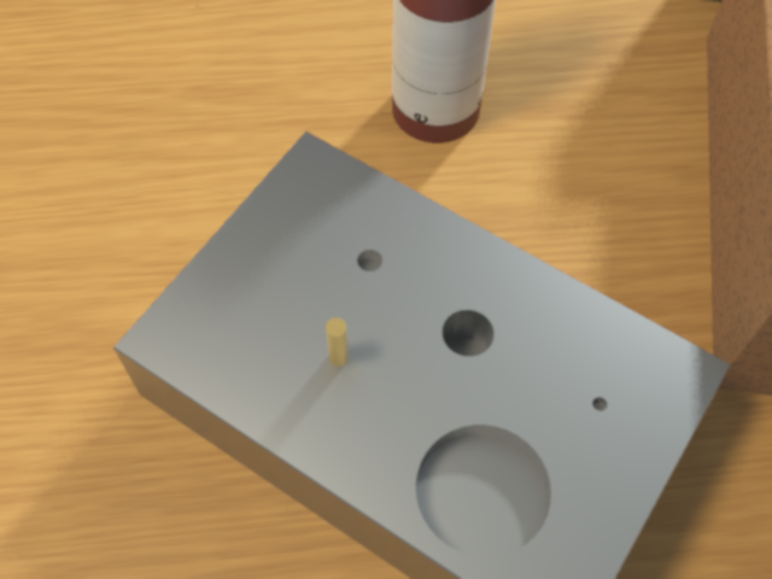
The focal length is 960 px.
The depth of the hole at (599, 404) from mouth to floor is 0.006 m.
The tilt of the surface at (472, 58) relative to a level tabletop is 90 deg.
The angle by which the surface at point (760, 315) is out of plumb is 0 deg.
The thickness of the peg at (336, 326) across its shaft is 0.008 m.
